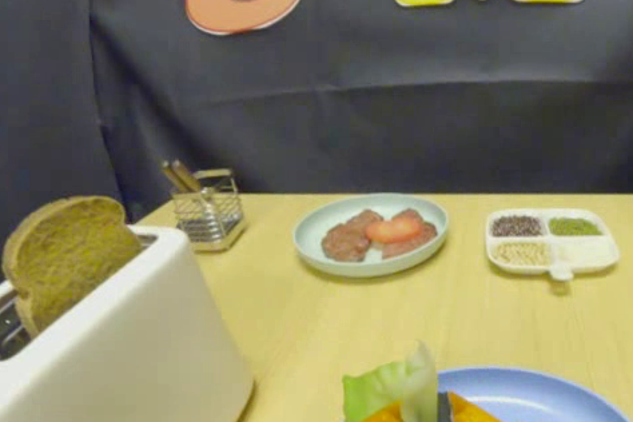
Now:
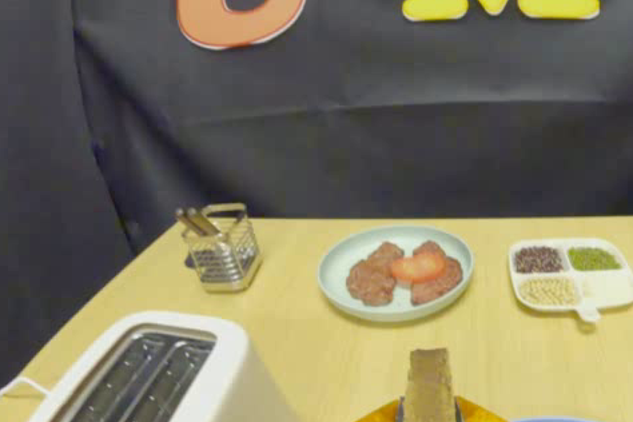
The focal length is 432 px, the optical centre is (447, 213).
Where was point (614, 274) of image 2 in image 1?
[594, 240]
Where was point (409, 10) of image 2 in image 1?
out of view
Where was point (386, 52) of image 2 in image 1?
[380, 36]
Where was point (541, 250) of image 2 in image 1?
[521, 218]
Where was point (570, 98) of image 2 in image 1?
[559, 78]
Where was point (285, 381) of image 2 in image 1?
[244, 331]
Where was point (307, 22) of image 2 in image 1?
[306, 8]
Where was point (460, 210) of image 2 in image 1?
[449, 187]
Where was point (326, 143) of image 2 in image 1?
[320, 123]
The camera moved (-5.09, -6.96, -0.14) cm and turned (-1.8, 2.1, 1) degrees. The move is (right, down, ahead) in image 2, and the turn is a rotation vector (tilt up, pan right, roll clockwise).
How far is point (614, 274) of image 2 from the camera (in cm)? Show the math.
In image 1: (594, 240)
Lens distortion: too large to triangulate
Depth by eye ≈ 52.1 cm
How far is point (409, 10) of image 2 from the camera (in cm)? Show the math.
In image 1: out of view, so can't triangulate
Depth by eye ≈ 68.2 cm
